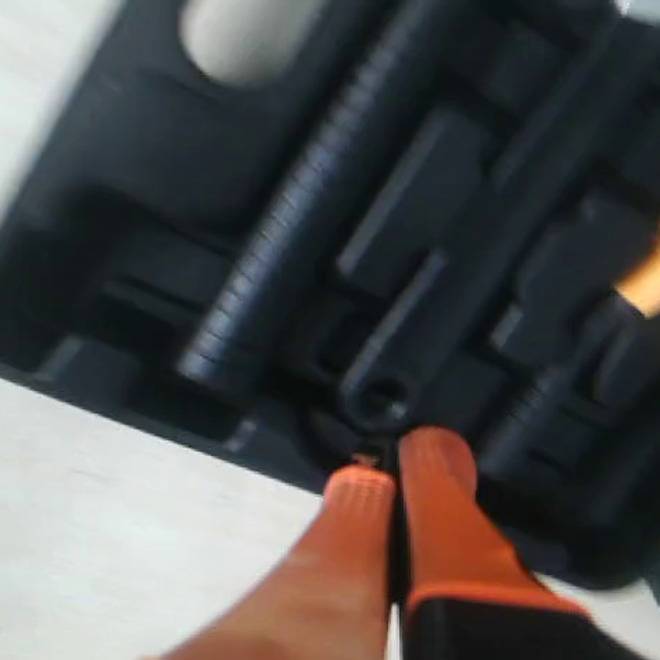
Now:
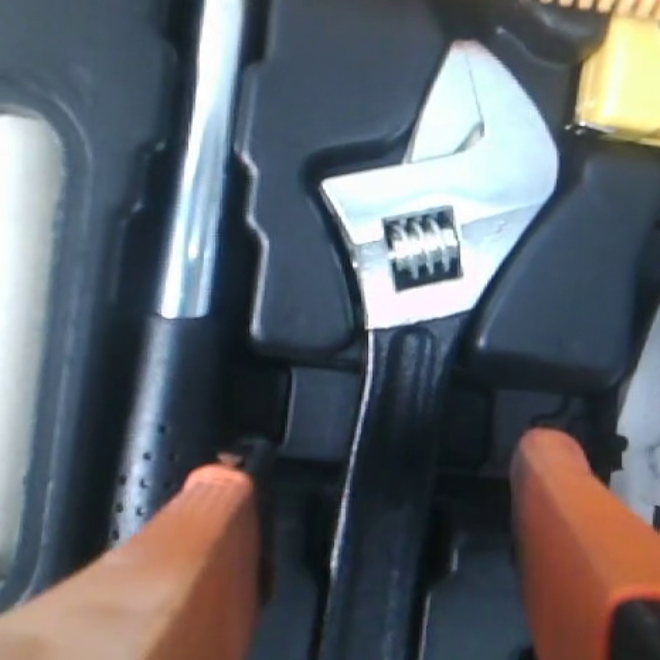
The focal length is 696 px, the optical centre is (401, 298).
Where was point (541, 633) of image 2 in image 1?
on the gripper
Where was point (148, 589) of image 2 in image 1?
on the gripper
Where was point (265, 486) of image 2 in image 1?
on the gripper
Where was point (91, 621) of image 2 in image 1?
on the gripper
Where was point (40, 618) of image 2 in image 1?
on the gripper
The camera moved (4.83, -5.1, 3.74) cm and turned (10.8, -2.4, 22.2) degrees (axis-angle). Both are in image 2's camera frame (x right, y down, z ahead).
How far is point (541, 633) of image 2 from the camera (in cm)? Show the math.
Same point in image 1: it moves with the camera, so can't triangulate
Depth ≈ 10.2 cm
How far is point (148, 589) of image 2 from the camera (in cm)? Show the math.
Same point in image 1: it moves with the camera, so can't triangulate
Depth ≈ 7.1 cm
